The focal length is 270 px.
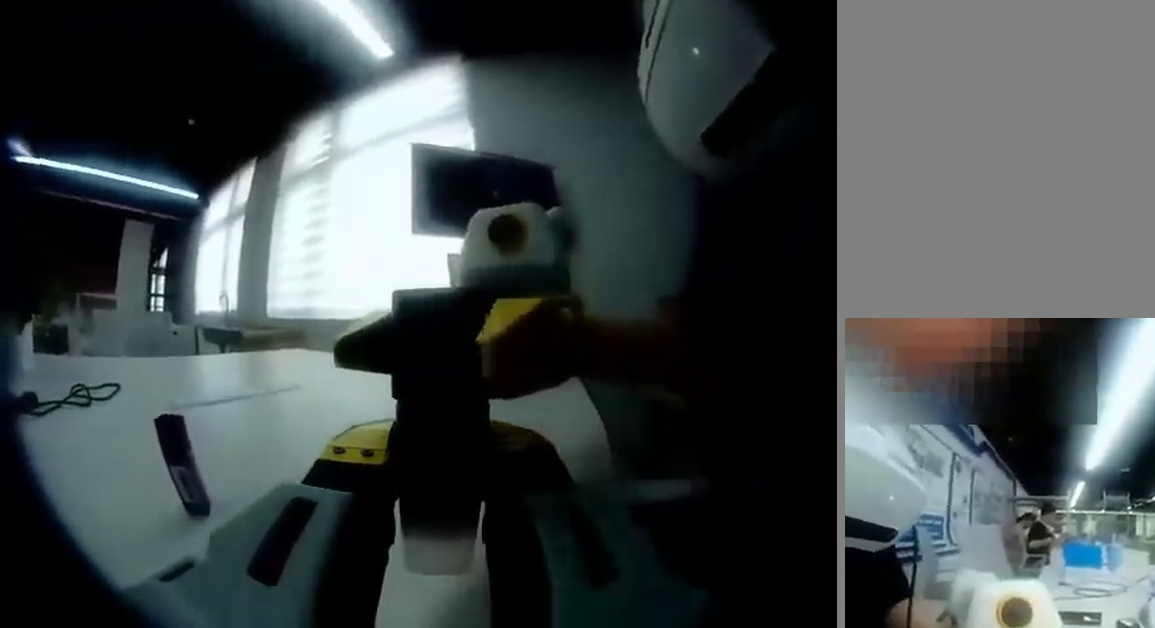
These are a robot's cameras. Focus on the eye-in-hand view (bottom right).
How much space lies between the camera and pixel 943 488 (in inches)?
107.44

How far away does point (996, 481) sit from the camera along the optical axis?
4617 millimetres

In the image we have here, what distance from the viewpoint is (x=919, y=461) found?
221.6 centimetres

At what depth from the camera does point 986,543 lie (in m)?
1.38

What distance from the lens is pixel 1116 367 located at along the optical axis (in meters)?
2.31

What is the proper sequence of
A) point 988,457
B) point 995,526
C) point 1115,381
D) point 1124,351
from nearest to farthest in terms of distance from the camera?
point 995,526 → point 1124,351 → point 1115,381 → point 988,457

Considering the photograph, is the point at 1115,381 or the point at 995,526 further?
the point at 1115,381

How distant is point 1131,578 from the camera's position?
977 millimetres

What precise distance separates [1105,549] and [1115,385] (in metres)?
1.98

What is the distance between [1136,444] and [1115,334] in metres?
2.58

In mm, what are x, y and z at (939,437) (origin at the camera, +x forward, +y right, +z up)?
(2576, -605, 358)

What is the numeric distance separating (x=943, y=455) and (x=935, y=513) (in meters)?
0.57

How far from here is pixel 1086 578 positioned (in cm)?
102.4

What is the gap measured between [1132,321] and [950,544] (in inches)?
107.73

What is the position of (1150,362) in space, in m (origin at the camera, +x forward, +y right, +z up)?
(2.040, 1.263, 1.108)

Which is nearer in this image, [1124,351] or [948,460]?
[1124,351]

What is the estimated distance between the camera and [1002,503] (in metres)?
4.98

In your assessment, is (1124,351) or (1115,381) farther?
(1115,381)

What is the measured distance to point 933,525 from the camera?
2486 mm

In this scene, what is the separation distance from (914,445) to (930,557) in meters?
0.91

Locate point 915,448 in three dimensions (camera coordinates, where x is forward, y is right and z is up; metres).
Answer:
(2.142, -0.709, 0.230)

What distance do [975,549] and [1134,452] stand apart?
13.257ft

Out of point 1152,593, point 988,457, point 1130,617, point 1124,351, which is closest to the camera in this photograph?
point 1130,617
